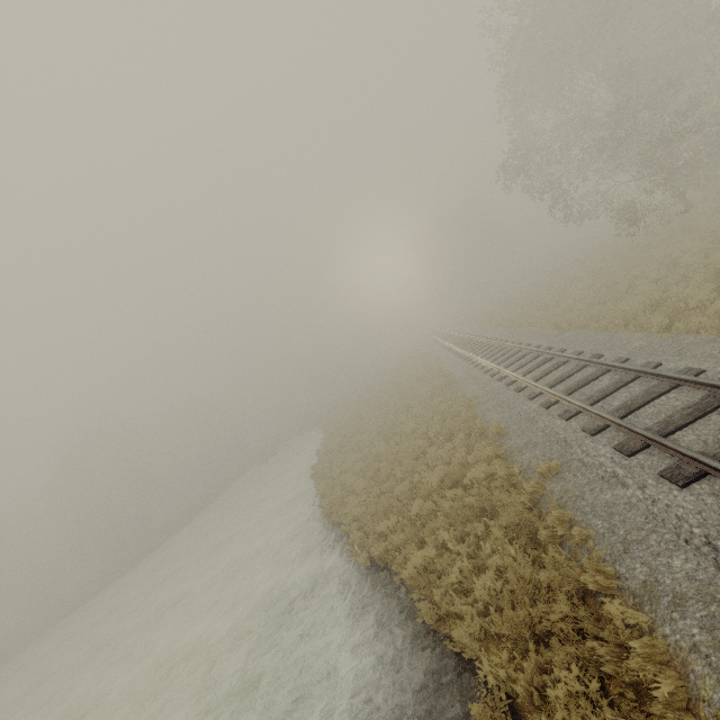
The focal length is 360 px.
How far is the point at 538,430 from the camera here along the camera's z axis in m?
9.60

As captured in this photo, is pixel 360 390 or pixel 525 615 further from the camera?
pixel 360 390

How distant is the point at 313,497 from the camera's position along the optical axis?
19.3 metres

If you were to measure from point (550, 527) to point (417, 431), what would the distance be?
33.5ft

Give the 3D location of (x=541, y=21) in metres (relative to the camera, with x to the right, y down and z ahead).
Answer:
(10.20, -18.99, 20.22)

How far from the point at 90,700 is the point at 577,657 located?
19.9 m

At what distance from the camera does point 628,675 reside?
3898 millimetres

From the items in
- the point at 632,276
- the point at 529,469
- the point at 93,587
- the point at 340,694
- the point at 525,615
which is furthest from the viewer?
the point at 93,587

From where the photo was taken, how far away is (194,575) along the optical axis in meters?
21.8

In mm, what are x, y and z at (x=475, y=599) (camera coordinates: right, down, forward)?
(2060, 4270, 6430)

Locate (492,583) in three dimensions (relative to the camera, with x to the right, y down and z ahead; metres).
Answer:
(2.33, 3.93, 6.34)

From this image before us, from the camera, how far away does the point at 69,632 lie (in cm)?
2852

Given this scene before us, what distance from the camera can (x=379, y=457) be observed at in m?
17.4

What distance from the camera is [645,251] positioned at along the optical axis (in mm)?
20438

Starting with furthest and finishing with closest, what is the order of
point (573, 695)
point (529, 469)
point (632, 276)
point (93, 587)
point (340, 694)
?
point (93, 587), point (632, 276), point (529, 469), point (340, 694), point (573, 695)

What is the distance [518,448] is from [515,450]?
8 cm

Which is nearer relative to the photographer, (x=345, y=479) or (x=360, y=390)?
(x=345, y=479)

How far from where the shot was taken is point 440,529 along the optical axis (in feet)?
28.6

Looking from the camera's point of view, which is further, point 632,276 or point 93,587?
point 93,587

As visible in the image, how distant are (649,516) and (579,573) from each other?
4.33 feet
